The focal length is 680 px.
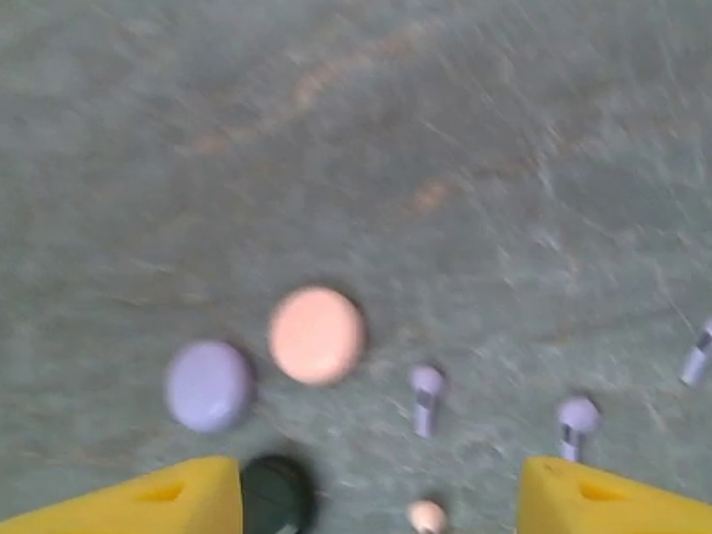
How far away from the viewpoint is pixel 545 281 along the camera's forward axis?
0.320 m

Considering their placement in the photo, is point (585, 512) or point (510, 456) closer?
point (585, 512)

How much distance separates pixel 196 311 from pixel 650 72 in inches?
11.12

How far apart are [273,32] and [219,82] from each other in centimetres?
4.9

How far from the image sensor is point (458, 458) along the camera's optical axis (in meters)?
0.321

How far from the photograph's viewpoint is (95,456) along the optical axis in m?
0.426

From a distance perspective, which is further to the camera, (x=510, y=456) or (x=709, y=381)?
(x=510, y=456)

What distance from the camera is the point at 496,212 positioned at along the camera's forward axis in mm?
339

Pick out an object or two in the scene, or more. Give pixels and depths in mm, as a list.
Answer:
- loose earbuds [576,417]: 291 mm

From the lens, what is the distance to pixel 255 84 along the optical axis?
1.426 ft

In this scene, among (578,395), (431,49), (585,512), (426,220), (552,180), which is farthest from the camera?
(431,49)

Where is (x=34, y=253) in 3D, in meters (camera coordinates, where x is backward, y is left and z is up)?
(-0.498, 0.232, 0.010)

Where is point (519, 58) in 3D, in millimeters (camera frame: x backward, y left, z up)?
(-352, -86, 110)

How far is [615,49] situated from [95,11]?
1.326 feet

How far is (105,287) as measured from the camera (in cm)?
45.5

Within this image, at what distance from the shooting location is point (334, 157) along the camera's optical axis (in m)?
0.393

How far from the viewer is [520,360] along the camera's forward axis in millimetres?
317

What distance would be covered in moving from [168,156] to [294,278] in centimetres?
14.0
